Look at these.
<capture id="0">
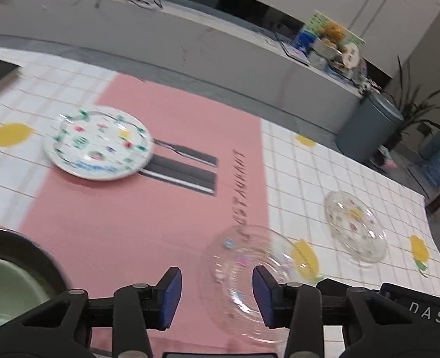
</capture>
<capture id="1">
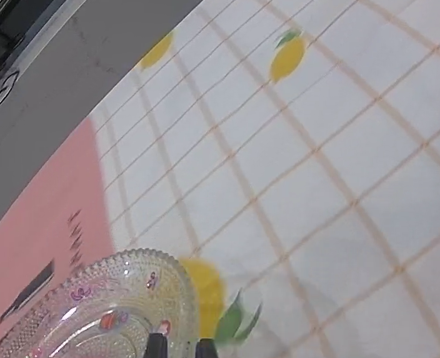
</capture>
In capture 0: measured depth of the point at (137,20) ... 1269mm
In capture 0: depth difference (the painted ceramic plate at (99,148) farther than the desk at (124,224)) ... 52mm
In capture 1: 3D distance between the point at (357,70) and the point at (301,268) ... 136mm
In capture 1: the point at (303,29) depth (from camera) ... 351mm
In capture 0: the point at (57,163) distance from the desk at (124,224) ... 113mm
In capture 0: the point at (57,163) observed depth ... 312mm
